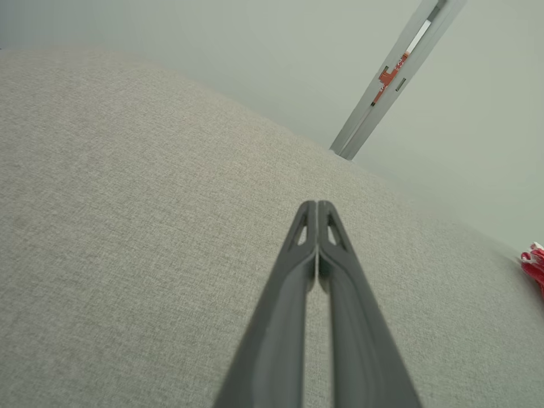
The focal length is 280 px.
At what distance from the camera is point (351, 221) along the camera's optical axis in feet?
1.069

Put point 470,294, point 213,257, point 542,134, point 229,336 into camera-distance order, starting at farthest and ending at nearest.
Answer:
point 542,134 → point 470,294 → point 213,257 → point 229,336

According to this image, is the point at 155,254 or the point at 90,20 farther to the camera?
the point at 90,20

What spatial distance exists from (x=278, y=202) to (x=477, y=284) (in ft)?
0.972

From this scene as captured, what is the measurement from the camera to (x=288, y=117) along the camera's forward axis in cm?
76.6

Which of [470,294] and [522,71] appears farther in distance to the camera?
[522,71]

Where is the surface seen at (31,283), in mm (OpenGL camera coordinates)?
(-140, -47, -173)

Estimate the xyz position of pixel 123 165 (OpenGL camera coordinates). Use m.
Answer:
(-0.130, 0.035, -0.257)

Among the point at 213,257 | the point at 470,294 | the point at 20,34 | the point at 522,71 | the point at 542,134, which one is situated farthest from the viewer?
the point at 20,34

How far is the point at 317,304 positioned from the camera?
0.224m

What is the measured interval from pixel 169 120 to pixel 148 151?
6.8 centimetres

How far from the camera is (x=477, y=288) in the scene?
1.106 feet

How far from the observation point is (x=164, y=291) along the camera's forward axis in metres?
0.197

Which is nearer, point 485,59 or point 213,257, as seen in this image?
point 213,257

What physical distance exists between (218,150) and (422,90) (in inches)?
23.32

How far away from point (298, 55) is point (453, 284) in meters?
0.602

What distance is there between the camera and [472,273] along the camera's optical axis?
358 mm

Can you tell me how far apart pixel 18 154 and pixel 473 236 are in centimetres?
62.3

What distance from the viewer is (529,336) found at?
311mm

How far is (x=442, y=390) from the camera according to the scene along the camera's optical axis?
218 mm

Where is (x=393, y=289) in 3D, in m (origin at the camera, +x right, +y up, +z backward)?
(0.125, -0.088, -0.273)

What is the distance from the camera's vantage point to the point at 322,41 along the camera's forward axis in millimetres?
634

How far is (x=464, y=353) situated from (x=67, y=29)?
1.057 metres
